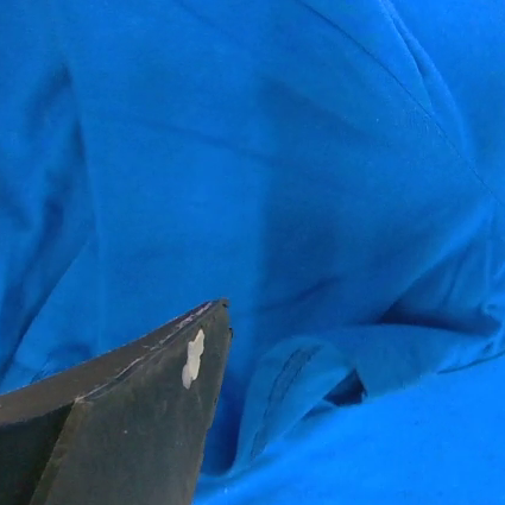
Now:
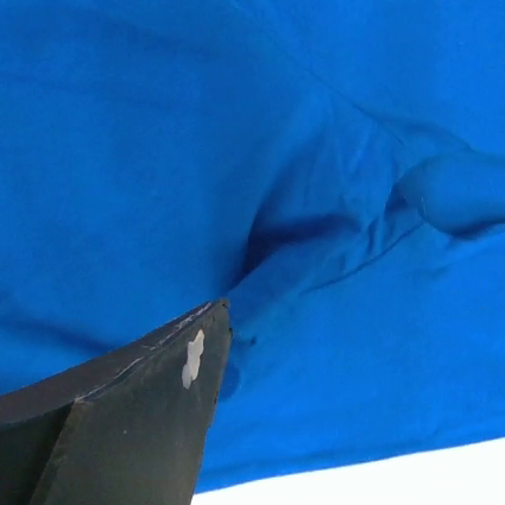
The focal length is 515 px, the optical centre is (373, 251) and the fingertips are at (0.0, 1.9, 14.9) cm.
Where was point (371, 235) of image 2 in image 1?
[498, 338]
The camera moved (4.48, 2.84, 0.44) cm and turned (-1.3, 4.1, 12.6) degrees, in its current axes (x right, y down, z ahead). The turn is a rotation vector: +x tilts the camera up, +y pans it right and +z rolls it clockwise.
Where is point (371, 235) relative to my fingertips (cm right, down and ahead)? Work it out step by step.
Match in image 1: (498, 338)
Lens distortion: small
Corrected for the turn = (498, 338) rotated by (1.3, -4.1, -12.6) degrees = (474, 300)
Disparity in x = 474 - 371 = 103 px
Pixels from centre = 474 - 373 = 101 px
Depth = (focal length · move right - pixels from centre · move ahead) / disparity = (515 · 4.48 - 101 · 0.44) / 103 = (2307.2 - 44.44) / 103 = 2262.76 / 103 = 22.0 cm
Right of the camera = (x - centre x) · depth / focal length = (371 - 373) · 22.0 / 515 = -0.1 cm
Down from the camera = (y - centre y) · depth / focal length = (235 - 251) · 22.0 / 515 = -0.7 cm
Offset = (right, down, depth) - fingertips = (-0.1, -0.7, 22.0) - (0.0, 1.9, 14.9) = (-0.1, -2.6, 7.1) cm
Between the fingers? no
